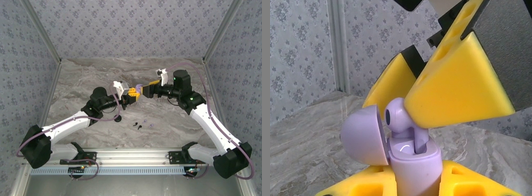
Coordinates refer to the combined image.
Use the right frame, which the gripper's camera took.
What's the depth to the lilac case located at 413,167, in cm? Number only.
7.9
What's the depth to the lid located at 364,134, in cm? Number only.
7.9
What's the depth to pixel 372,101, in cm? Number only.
16.9
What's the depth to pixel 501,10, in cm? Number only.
7.4
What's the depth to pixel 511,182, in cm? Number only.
44.6
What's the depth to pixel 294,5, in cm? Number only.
62.1
